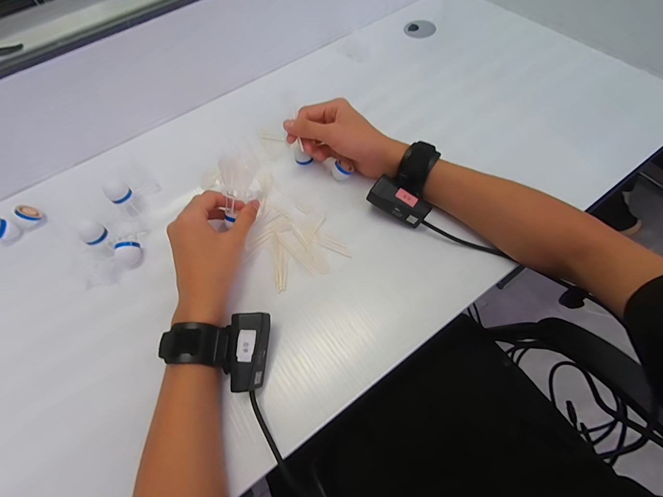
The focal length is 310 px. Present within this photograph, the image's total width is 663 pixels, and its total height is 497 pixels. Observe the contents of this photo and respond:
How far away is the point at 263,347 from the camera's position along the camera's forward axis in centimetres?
29.4

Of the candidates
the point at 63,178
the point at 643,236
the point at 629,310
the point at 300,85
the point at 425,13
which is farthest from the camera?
the point at 643,236

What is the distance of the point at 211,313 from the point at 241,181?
165 millimetres

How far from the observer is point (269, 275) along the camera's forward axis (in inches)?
13.94

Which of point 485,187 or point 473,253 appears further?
point 473,253

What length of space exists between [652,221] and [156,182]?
1853mm

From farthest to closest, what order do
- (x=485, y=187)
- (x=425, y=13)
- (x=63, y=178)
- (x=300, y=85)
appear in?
(x=425, y=13)
(x=300, y=85)
(x=63, y=178)
(x=485, y=187)

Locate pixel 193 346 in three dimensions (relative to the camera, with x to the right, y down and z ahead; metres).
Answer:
(-0.122, 0.087, 0.272)

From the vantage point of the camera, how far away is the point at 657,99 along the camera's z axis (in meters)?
0.48

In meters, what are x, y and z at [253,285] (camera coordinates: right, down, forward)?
(-0.088, 0.041, 0.347)

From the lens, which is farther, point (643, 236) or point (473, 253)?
point (643, 236)

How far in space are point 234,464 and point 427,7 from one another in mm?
855

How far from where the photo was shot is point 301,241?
0.37 metres

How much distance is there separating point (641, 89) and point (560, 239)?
0.41 metres

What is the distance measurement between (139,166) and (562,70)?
727mm

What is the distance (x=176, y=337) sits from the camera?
26.8cm

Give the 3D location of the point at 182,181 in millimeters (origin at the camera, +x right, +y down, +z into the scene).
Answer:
(-215, -97, 446)

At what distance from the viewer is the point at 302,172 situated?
43.0cm

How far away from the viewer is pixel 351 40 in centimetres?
53.6

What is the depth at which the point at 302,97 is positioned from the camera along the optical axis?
1.931ft

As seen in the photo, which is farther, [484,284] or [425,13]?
[425,13]

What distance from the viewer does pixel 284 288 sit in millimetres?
348

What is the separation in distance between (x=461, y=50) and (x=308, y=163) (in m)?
0.46
